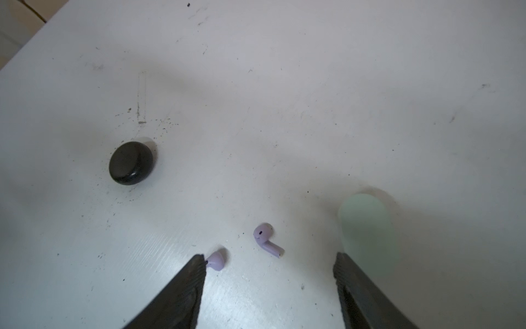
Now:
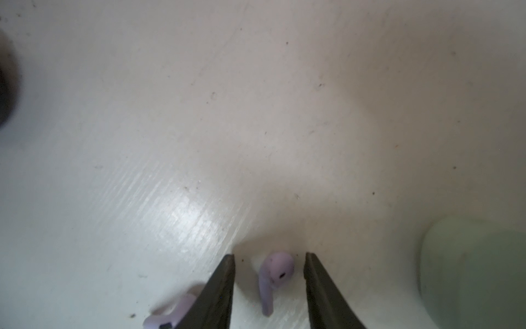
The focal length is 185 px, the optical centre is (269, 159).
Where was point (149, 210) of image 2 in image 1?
[200, 209]
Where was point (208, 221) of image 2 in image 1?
[226, 214]
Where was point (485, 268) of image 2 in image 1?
[354, 214]
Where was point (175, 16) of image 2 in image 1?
[216, 128]
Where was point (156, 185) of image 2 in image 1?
[204, 197]
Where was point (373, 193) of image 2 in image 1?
[308, 192]
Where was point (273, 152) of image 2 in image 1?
[256, 177]
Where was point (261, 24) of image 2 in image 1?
[249, 126]
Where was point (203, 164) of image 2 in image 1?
[225, 185]
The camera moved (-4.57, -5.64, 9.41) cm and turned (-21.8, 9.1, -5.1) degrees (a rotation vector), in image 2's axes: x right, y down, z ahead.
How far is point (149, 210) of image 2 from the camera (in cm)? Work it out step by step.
In image 1: (200, 209)
Lens distortion: small
Corrected for the turn = (200, 209) rotated by (21.8, -9.1, 5.1) degrees = (165, 130)
Parallax in y = 130 - 210 = -80 px
Pixels from centre = 130 - 159 = -29 px
Depth = (focal length × move down - pixels from centre × move ahead) / parallax = (185 × (-5.64) - (-29) × 9.41) / (-80) = (-1043.4 - (-272.89)) / (-80) = -770.51 / (-80) = 9.6 cm
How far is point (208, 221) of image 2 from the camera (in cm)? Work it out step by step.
In image 1: (226, 214)
Lens distortion: small
Corrected for the turn = (226, 214) rotated by (21.8, -9.1, 5.1) degrees = (194, 137)
Parallax in y = 137 - 221 = -84 px
Pixels from centre = 137 - 159 = -22 px
Depth = (focal length × move down - pixels from centre × move ahead) / parallax = (185 × (-5.64) - (-22) × 9.41) / (-84) = (-1043.4 - (-207.02)) / (-84) = -836.38 / (-84) = 10.0 cm
